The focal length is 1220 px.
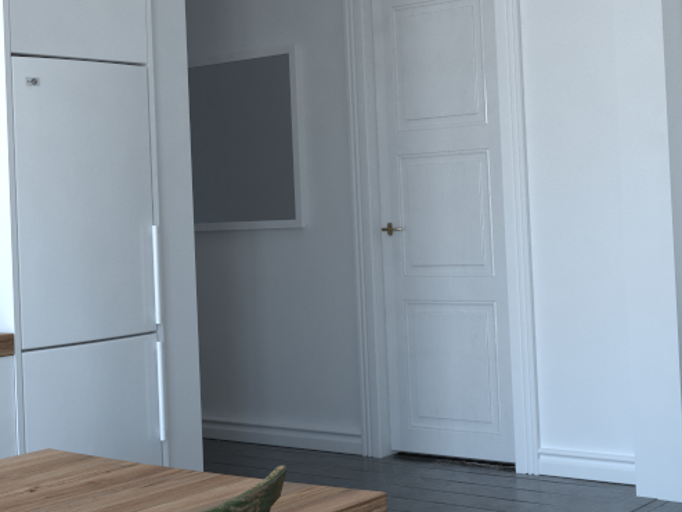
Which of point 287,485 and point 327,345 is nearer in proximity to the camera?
point 287,485

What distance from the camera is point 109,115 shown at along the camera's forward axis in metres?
4.46

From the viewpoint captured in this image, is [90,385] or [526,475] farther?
[526,475]

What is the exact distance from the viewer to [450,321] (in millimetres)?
5878

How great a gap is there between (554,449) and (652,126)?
5.12 ft

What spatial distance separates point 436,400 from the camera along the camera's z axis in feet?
19.6

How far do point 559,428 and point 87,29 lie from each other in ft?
8.73

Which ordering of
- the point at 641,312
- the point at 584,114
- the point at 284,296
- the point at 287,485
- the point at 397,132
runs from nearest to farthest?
the point at 287,485
the point at 641,312
the point at 584,114
the point at 397,132
the point at 284,296

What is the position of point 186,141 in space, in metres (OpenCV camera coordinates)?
(-0.60, -0.45, 4.84)

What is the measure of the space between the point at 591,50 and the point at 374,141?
1.32 m

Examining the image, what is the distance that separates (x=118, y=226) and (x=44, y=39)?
2.31 feet

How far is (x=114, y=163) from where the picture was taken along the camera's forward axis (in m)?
4.47

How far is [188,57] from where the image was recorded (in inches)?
272

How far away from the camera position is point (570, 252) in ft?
17.5

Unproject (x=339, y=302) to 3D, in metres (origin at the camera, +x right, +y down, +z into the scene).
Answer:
(0.00, 0.23, 6.27)

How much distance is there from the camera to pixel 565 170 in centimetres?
534

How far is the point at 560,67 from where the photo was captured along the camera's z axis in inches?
209

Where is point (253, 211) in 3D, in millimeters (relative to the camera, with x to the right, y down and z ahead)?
(-460, -245, 6608)

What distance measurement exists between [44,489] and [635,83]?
10.3ft

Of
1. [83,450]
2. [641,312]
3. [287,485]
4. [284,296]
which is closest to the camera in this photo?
[287,485]

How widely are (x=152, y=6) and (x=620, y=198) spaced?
6.89 ft

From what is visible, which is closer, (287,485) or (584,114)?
(287,485)

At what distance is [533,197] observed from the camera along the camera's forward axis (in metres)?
5.46
